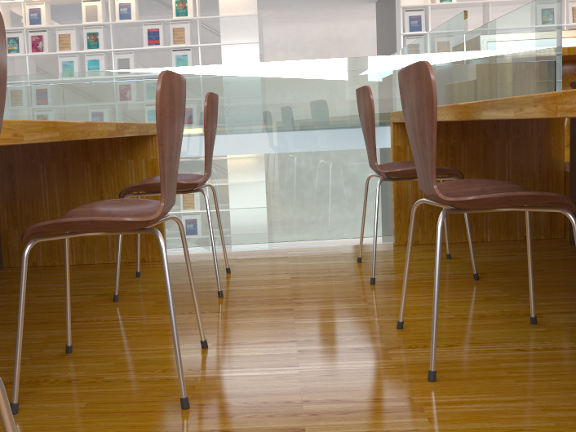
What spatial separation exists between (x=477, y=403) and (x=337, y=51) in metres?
12.0

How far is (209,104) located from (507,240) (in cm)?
163

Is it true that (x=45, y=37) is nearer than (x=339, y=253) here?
No

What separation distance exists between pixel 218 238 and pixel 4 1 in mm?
6828

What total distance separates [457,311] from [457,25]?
3393 mm

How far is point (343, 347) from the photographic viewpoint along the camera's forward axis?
185cm

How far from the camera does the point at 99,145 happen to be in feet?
10.1

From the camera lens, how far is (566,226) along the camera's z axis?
10.9 ft

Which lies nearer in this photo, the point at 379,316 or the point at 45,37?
the point at 379,316

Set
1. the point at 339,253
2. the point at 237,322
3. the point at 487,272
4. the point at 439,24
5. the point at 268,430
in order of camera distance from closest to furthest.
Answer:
the point at 268,430 < the point at 237,322 < the point at 487,272 < the point at 339,253 < the point at 439,24

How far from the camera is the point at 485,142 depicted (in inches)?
129

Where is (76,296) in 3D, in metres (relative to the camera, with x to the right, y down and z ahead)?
(-0.76, 0.29, 2.54)

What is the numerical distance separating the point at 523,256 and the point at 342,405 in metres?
1.72

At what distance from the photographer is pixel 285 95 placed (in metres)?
3.26

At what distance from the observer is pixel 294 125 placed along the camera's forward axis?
3276mm

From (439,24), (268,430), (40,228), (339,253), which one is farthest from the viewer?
(439,24)

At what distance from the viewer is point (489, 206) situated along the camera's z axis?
5.26ft

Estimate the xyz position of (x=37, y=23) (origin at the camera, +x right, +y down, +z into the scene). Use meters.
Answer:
(-3.11, -2.40, 8.82)

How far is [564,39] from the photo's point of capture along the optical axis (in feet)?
16.2

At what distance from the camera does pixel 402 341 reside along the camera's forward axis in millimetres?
1891

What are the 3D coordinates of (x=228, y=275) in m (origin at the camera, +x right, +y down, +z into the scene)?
(-0.23, 0.23, 2.80)

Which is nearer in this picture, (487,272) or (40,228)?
(40,228)

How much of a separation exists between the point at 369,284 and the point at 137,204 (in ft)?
3.40
